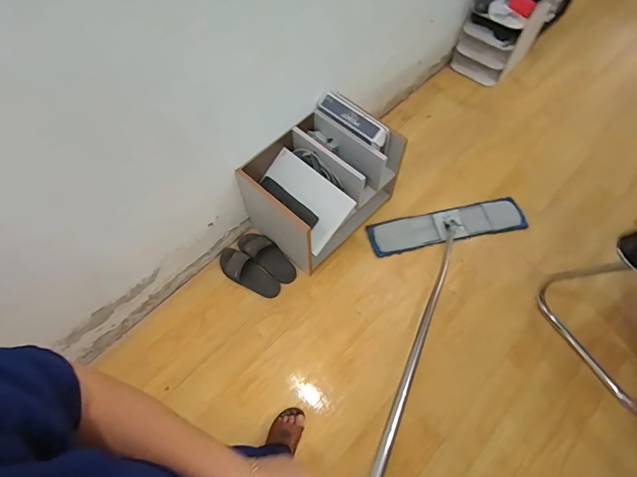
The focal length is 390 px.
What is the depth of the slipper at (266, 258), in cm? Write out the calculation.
Opposite edges: (242, 235), (295, 279)
Physical span across the line of sight ≈ 25.7 cm
Apparent span = √((295 − 242)² + (279 − 235)²) = 69 px
Distance from the camera = focal length × physical span / apparent span = 390 × 25.7 / 69 = 145.3 cm
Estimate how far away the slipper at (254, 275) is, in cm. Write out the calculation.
Opposite edges: (220, 254), (279, 293)
Physical span across the line of sight ≈ 25.5 cm
Apparent span = √((279 − 220)² + (293 − 254)²) = 71 px
Distance from the camera = focal length × physical span / apparent span = 390 × 25.5 / 71 = 140.1 cm
